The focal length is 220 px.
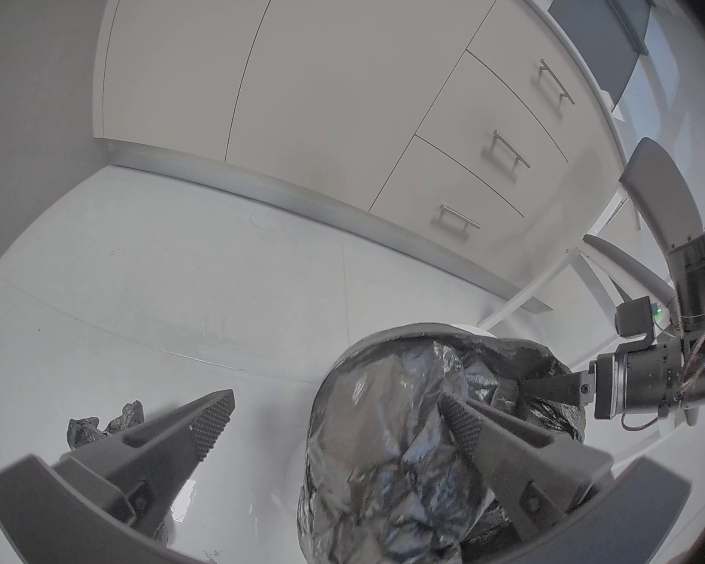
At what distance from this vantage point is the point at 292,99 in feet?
1.176

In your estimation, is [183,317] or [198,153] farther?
[198,153]

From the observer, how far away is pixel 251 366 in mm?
296

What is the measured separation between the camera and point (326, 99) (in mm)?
367

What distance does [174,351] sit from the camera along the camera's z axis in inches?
9.79

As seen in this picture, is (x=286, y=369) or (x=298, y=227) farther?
(x=298, y=227)

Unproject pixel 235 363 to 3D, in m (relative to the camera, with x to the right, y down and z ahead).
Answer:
(-0.170, 0.120, 0.287)

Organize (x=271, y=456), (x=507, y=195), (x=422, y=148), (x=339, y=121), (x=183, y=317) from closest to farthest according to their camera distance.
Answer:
(x=271, y=456)
(x=183, y=317)
(x=339, y=121)
(x=422, y=148)
(x=507, y=195)

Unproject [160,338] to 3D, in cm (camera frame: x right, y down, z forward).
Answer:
(-27.7, 8.2, 24.7)

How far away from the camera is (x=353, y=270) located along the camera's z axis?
56.2 centimetres

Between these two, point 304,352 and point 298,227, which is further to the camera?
point 298,227

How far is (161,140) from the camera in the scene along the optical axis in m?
0.354

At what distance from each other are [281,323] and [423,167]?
467 millimetres

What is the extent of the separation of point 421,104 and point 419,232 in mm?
333

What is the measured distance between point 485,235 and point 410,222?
259 mm

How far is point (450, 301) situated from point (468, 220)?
26.3 centimetres

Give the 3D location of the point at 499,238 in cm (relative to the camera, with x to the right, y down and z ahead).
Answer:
(47.8, -14.2, 64.7)

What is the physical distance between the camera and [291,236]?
537 mm

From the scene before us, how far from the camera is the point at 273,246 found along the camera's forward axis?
48.6cm

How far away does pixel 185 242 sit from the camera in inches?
14.68

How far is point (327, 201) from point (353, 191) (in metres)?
0.091

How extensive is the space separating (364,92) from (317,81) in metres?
0.095

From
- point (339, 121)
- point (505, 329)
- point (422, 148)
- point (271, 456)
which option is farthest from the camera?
point (505, 329)
